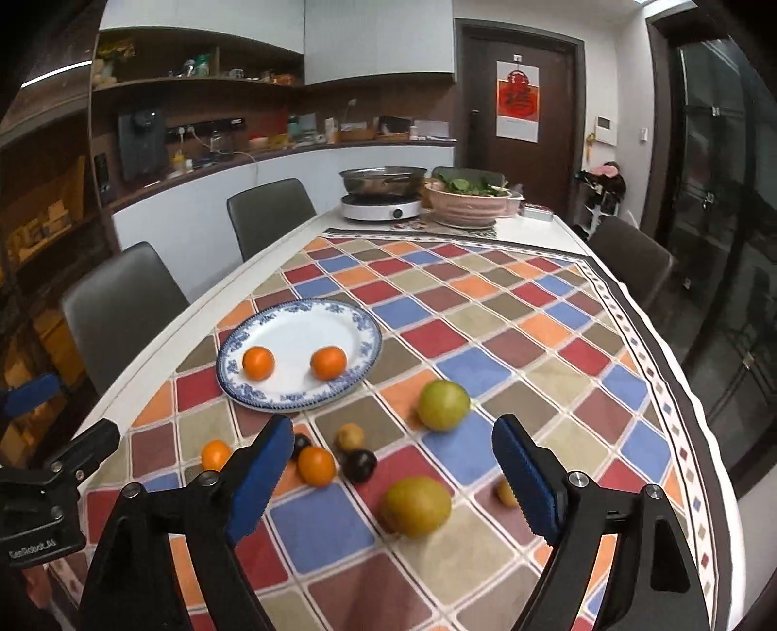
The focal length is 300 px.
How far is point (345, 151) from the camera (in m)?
1.750
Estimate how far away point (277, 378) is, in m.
0.333
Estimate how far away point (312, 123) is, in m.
1.853
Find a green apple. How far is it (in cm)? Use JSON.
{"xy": [444, 405], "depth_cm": 25.3}
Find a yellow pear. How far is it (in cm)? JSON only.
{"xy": [416, 506], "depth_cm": 17.7}
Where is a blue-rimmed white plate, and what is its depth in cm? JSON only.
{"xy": [315, 317], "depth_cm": 42.8}
